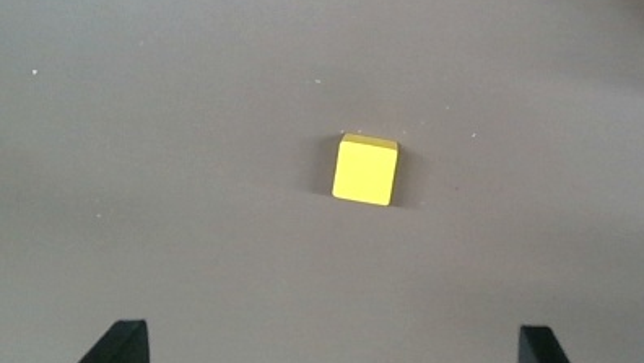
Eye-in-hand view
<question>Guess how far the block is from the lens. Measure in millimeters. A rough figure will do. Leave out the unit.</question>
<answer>536</answer>
